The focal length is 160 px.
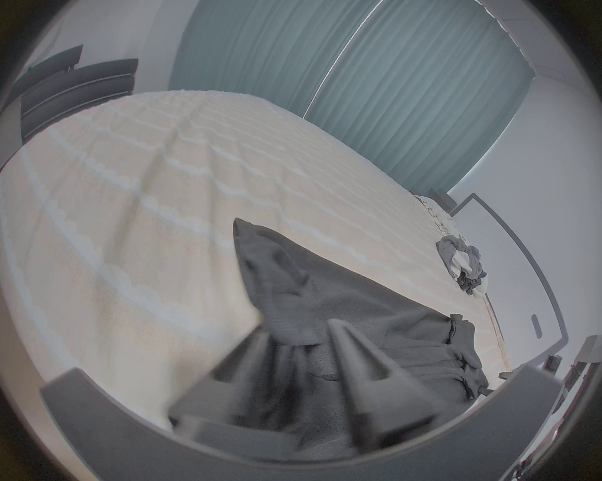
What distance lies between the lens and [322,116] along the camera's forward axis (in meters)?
1.243

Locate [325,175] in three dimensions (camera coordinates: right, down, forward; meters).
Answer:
(0.060, -0.157, 0.374)

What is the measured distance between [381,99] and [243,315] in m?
1.731

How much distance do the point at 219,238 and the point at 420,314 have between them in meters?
0.266

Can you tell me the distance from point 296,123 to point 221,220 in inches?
32.08

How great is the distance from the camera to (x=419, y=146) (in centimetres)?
120.4

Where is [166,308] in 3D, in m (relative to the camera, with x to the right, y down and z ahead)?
(-0.092, 0.047, 0.088)

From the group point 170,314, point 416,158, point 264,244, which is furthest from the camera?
point 416,158

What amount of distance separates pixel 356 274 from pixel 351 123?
5.156 ft

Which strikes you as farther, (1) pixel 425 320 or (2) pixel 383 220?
(2) pixel 383 220

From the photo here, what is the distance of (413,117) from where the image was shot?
1051 millimetres

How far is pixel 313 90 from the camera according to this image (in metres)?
1.093

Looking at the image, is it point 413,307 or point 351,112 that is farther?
point 351,112

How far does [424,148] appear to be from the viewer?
1208 millimetres

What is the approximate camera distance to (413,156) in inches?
50.68

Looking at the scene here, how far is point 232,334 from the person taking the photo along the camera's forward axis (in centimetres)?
9.8

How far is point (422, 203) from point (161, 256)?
1.648 metres

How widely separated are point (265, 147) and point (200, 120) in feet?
0.548

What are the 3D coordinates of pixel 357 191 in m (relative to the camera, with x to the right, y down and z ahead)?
(0.158, -0.138, 0.426)

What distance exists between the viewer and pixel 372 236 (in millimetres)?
294

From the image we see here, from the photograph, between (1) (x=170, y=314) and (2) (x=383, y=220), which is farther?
(2) (x=383, y=220)

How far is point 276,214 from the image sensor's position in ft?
0.656

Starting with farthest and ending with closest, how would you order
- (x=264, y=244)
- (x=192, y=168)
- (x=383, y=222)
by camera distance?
(x=383, y=222)
(x=192, y=168)
(x=264, y=244)
